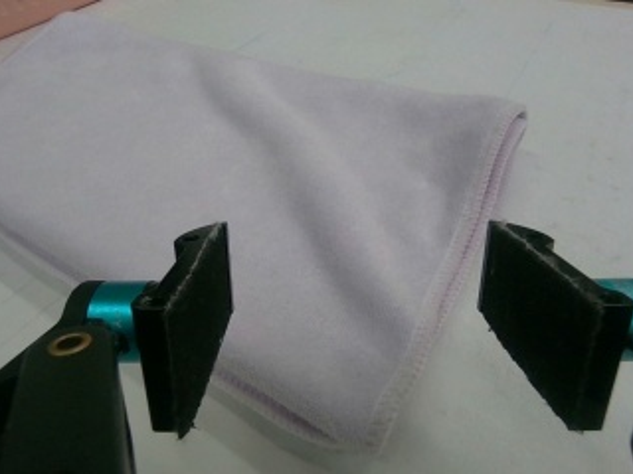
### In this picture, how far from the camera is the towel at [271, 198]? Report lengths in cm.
21.7 cm

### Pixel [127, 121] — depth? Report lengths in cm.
27.8 cm

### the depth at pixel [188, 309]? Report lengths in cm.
7.6 cm

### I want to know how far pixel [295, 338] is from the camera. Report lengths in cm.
16.2 cm

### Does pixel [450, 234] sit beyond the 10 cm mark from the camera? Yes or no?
yes

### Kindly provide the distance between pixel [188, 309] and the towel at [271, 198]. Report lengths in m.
0.145 m

